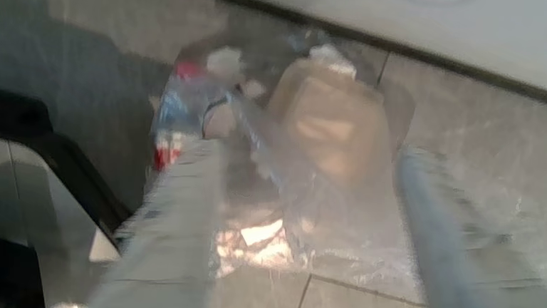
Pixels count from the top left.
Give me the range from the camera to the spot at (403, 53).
The distance from the camera to the spot at (403, 53) is 67.0 cm.
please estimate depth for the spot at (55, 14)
The spot at (55, 14) sits 64.9 cm from the camera.
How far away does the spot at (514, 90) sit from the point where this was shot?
The spot at (514, 90) appears at a camera distance of 68.1 cm.
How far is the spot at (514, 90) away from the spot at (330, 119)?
The Euclidean distance from the spot at (514, 90) to the spot at (330, 119) measures 27.7 cm.
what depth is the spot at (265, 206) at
The estimated depth of the spot at (265, 206) from the camera is 68.0 cm.
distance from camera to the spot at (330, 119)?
The distance from the camera to the spot at (330, 119) is 65.8 cm.
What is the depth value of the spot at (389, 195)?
Looking through the camera, the spot at (389, 195) is about 69.7 cm away.
